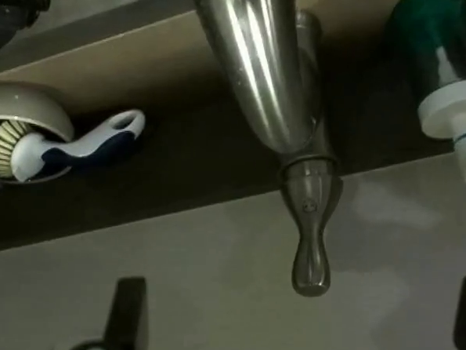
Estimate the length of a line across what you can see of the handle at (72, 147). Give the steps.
Real span ≈ 12.9 cm
Edges: (11, 162), (141, 132)
Apparent span = √((141 − 11)² + (162 − 132)²) = 133 px
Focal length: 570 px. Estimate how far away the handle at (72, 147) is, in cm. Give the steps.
Distance = focal length × real span ÷ apparent span = 570 × 12.9 ÷ 133 = 55.3 cm
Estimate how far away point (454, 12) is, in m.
0.472
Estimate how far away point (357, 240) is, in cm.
52.9
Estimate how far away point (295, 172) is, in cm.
44.0
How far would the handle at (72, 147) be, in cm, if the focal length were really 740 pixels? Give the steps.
Distance = focal length × real span ÷ apparent span = 740 × 12.9 ÷ 133 = 71.8 cm
